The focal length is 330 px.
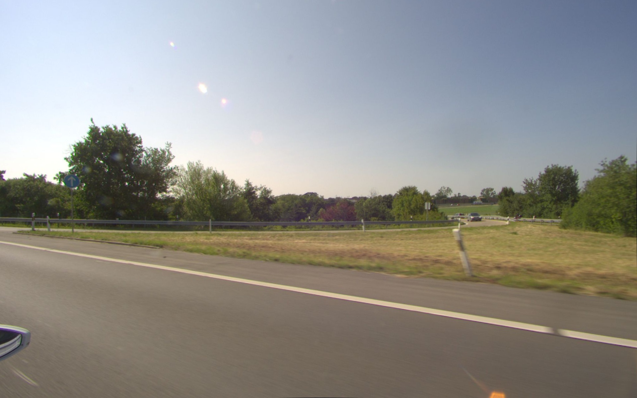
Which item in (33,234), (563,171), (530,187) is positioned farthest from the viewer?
(530,187)

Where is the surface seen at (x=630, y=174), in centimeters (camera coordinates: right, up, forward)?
(2552, 237, 2668)

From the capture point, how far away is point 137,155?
31437 mm

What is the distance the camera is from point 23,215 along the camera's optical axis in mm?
35497

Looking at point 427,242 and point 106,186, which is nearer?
point 427,242

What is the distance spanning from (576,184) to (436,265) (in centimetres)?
7203

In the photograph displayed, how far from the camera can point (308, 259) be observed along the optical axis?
9.16 m

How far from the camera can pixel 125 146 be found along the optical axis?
3155 cm

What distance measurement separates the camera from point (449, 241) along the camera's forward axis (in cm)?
2213

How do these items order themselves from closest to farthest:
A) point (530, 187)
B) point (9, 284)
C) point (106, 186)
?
point (9, 284), point (106, 186), point (530, 187)

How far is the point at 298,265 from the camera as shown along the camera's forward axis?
28.7 ft

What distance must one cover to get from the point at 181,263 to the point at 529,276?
8879mm

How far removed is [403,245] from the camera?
62.6 feet

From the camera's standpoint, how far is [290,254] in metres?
11.5

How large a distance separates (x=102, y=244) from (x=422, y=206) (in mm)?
58189

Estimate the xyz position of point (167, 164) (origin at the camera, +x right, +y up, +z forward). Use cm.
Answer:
(-1574, 406, 3386)

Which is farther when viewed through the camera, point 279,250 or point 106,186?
point 106,186

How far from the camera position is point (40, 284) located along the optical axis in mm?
6411

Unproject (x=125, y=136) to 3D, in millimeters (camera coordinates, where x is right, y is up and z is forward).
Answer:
(-19687, 6687, 33205)

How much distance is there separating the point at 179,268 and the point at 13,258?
5.71 meters

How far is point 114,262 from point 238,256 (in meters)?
3.31

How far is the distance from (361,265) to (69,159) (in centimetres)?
3525

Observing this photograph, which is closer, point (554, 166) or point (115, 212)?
point (115, 212)
